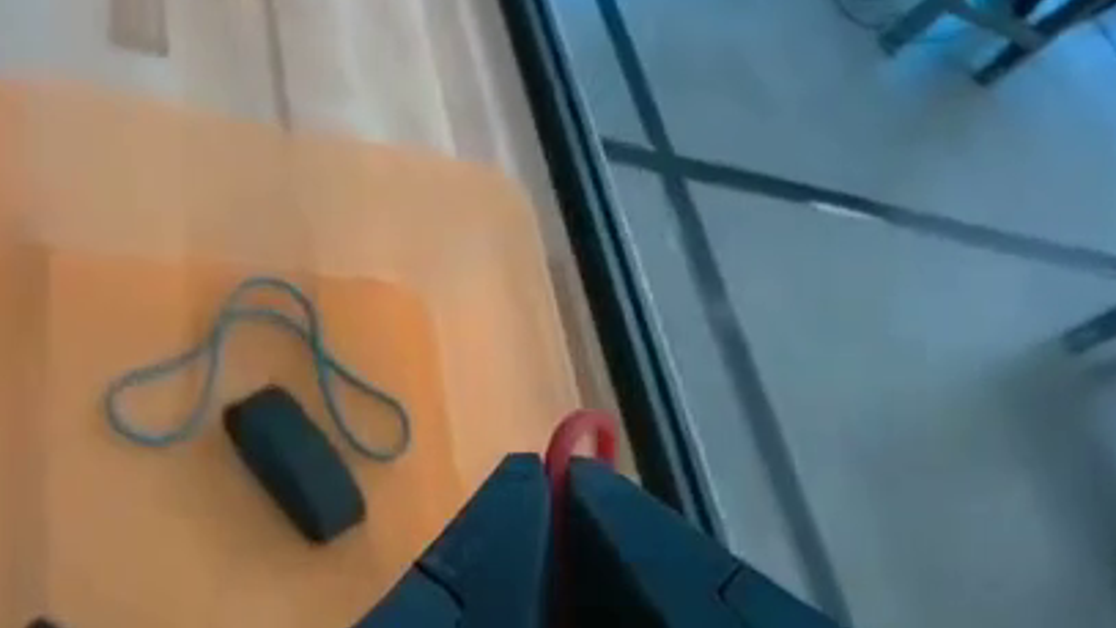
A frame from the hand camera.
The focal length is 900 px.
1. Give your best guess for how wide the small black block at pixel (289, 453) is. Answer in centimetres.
About 2.5 centimetres.
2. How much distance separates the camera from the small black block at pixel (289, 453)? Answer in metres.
Around 0.284 metres.
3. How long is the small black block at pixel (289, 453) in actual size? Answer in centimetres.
5.4 centimetres.
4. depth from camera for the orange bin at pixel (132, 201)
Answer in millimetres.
Close to 296 millimetres.
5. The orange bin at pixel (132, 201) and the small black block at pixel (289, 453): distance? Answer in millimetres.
Just about 99 millimetres.
